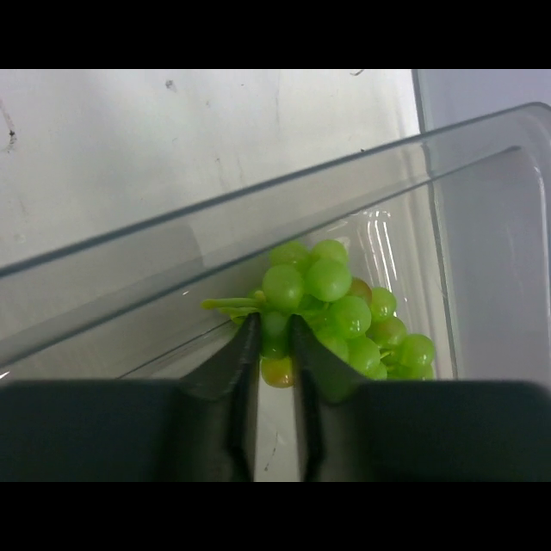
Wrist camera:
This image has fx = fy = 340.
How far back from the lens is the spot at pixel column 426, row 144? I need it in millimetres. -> Around 228 millimeters.
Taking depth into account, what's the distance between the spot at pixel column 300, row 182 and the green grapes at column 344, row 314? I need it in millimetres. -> About 75 millimeters.
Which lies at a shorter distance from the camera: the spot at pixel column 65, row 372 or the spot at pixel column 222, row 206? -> Going with the spot at pixel column 65, row 372.
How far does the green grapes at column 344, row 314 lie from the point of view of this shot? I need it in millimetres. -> Somewhere near 144 millimeters.
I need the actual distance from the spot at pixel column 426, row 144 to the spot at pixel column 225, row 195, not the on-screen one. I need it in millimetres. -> About 154 millimeters apart.
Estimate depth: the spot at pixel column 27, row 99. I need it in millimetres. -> I'd say 113 millimeters.
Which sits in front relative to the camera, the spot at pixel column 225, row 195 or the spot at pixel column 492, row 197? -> Closer: the spot at pixel column 225, row 195
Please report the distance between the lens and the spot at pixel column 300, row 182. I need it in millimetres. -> Estimated at 176 millimeters.
